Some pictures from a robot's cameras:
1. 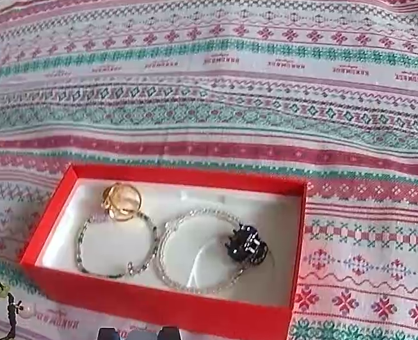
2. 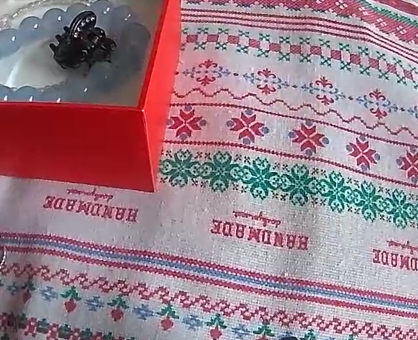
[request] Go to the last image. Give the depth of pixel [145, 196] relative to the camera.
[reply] 16.4 centimetres
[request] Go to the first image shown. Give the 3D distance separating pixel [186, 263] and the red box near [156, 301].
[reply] 3.5 centimetres
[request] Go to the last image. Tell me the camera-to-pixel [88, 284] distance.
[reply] 14.3 centimetres
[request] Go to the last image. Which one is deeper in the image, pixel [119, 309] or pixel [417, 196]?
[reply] pixel [417, 196]
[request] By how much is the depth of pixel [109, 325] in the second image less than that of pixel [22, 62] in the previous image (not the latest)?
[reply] 37.0 centimetres
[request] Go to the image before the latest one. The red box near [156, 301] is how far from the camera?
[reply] 22.2 centimetres
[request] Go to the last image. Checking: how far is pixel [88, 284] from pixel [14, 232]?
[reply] 4.2 centimetres
